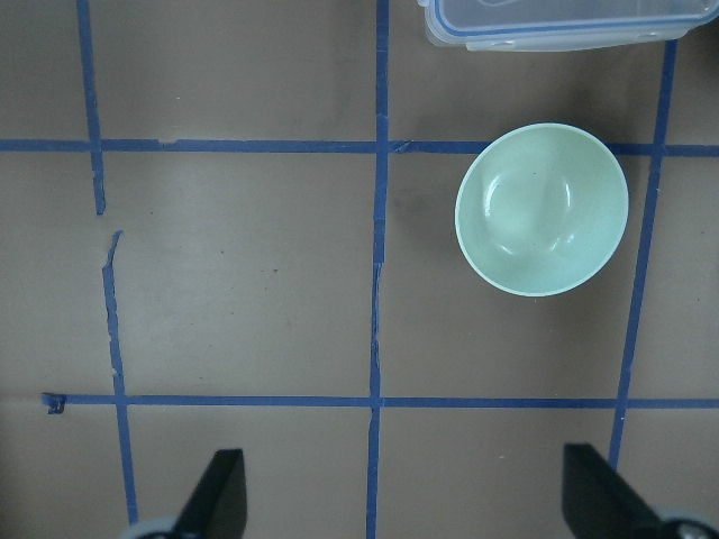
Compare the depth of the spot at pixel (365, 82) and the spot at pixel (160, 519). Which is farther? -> The spot at pixel (160, 519)
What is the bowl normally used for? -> holding or serving food
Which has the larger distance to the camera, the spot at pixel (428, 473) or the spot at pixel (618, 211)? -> The spot at pixel (428, 473)
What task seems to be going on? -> The open gripper seems to be moving over the taped surface, perhaps to pick up the bowl.
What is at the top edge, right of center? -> a clear plastic container with a blue rim
